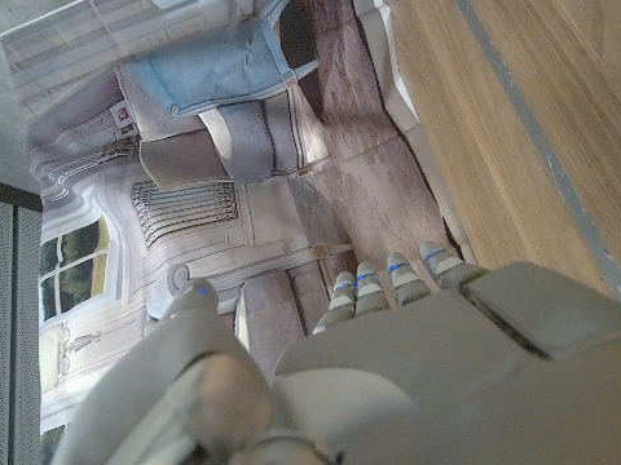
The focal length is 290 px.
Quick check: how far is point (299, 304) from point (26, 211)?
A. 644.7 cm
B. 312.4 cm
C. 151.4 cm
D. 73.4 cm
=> C
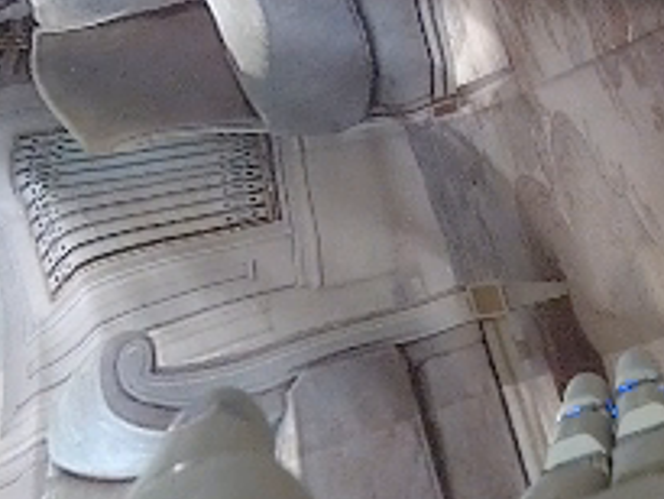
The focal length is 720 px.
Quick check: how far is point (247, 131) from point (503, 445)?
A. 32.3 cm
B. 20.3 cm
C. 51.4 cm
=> A
